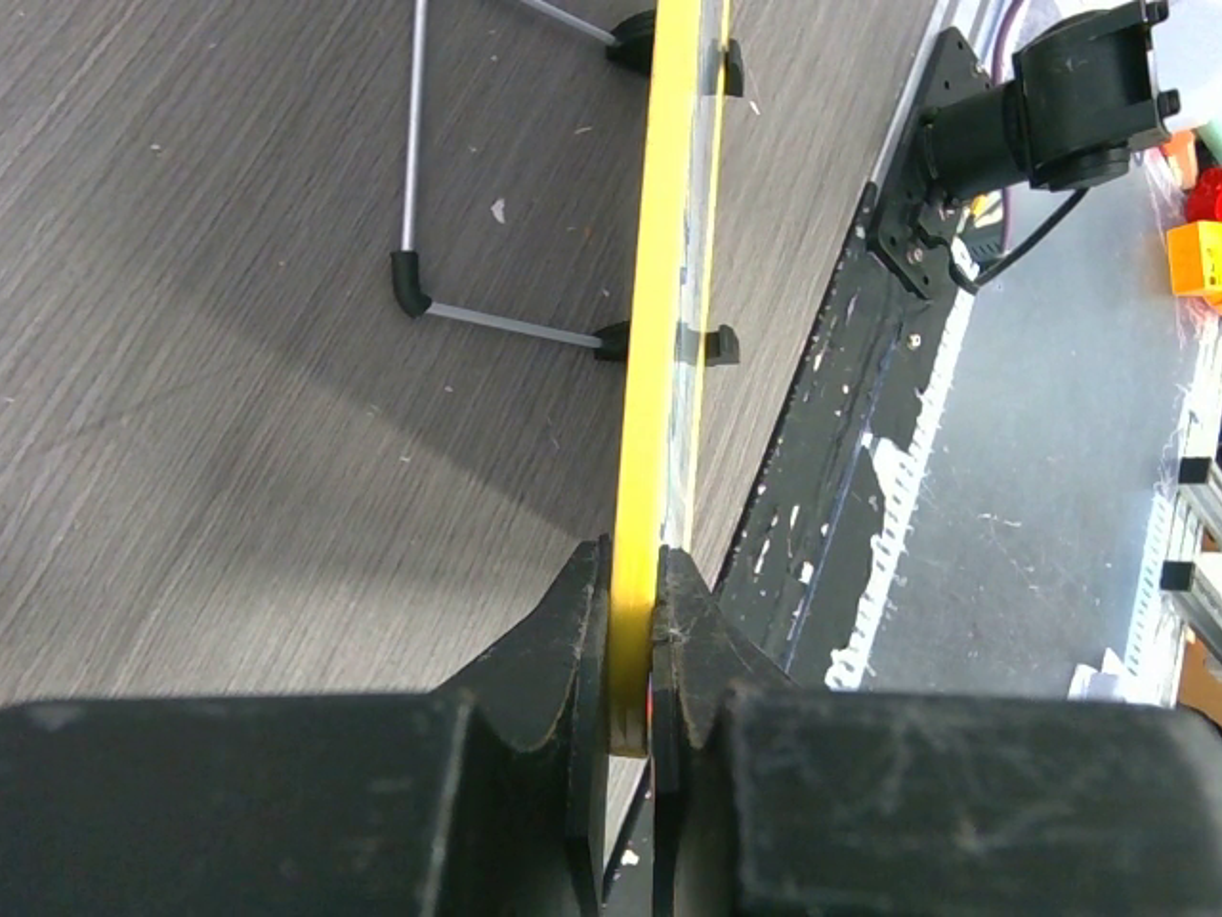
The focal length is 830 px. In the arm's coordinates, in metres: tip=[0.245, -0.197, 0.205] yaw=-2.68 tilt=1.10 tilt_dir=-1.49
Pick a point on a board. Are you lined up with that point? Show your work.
Board: pixel (652, 472)
Going straight down, the gripper lands at: (318, 552)
Error right in the picture ≈ -0.018 m, after correcting for the viewing angle (in raw pixels, the point is right of the landing spot)
Error up in the picture ≈ 0.013 m
Picture right, in the arm's axes = (cos(yaw), sin(yaw)) = (cos(-2.68), sin(-2.68)) = (-0.895, -0.445)
Picture up, in the arm's axes = (-sin(yaw), cos(yaw)) = (0.445, -0.895)
Move = error right × picture right + error up × picture up = -0.018 × (-0.895, -0.445) + 0.013 × (0.445, -0.895) = (0.022, -0.004) m
Goal = tip + move = (0.245, -0.197) + (0.022, -0.004) = (0.267, -0.201) m
Length of the move = √(0.022² + (-0.004)²) = 0.022 m
Lined up (within 0.02 m)? 0.022 ≥ 0.02, so no
